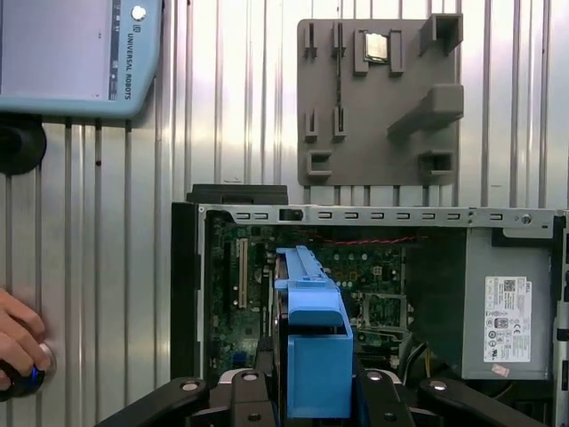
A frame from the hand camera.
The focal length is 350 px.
Prompt: Is the spot at (200, 327) nearer the camera than the spot at (249, 108) is? Write 1 for yes and 0 for no.
Response: 1

Prompt: What's the distance from my viewpoint to the spot at (235, 271)?
Response: ~44.8 cm

Prompt: What is the distance between the camera and the spot at (97, 308)?
Response: ~47.1 cm

